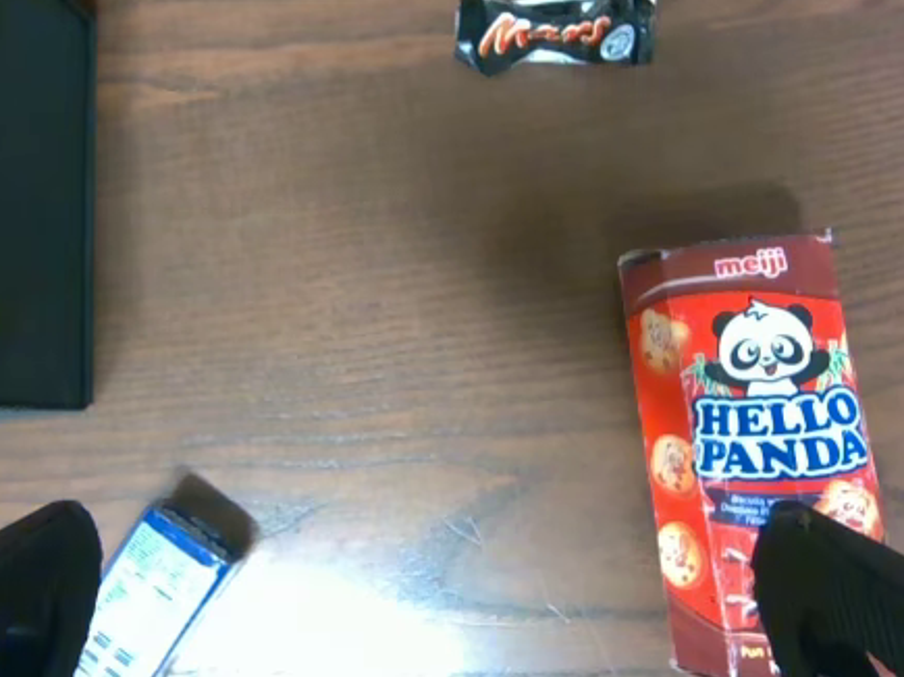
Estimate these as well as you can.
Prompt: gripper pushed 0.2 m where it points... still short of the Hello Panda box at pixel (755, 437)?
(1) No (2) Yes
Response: 1

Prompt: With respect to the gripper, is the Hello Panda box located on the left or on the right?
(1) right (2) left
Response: 1

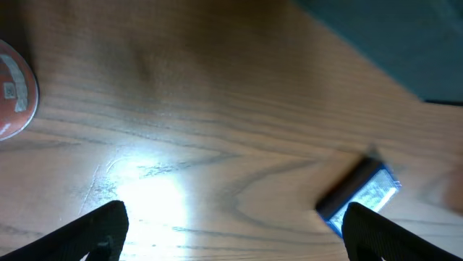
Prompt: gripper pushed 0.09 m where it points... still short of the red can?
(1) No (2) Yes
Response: 1

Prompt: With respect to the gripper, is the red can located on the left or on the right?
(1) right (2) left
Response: 2

